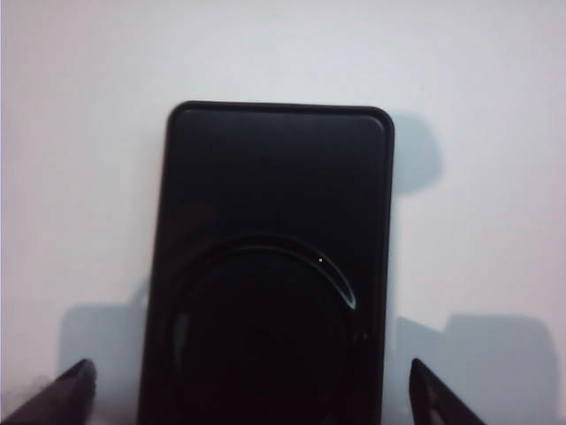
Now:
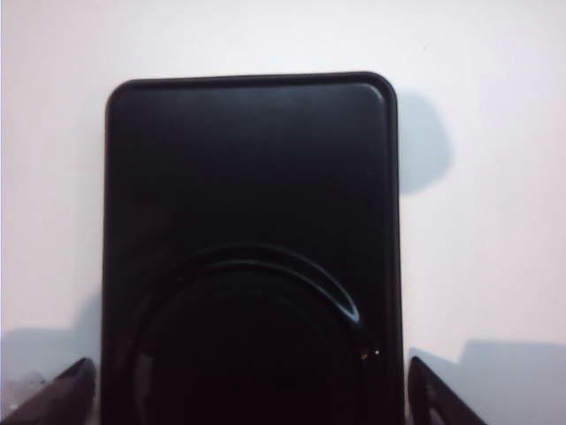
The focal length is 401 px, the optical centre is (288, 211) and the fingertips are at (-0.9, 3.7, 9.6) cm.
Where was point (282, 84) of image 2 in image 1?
[305, 112]
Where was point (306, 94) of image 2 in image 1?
[323, 121]
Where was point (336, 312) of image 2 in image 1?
[334, 292]
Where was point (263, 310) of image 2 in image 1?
[279, 289]
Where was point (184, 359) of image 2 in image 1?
[215, 326]
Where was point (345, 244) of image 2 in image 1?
[347, 238]
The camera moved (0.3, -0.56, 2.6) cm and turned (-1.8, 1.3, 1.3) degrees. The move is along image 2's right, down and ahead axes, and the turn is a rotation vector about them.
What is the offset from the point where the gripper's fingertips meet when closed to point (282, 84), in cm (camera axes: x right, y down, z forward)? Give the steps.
Same point in image 1: (305, 112)
Lens distortion: small, but there's too little parallax to triangulate reliably
Depth by eye ≈ 8.7 cm
Right of the camera = (x - centre x) × depth / focal length = (282 - 288) × 8.7 / 401 = -0.1 cm
Down from the camera = (y - centre y) × depth / focal length = (84 - 211) × 8.7 / 401 = -2.8 cm
From the fingertips = (right, down, depth) - fingertips = (-0.1, -2.8, 8.7) - (-0.9, 3.7, 9.6) = (0.8, -6.5, -0.9) cm
Between the fingers? no
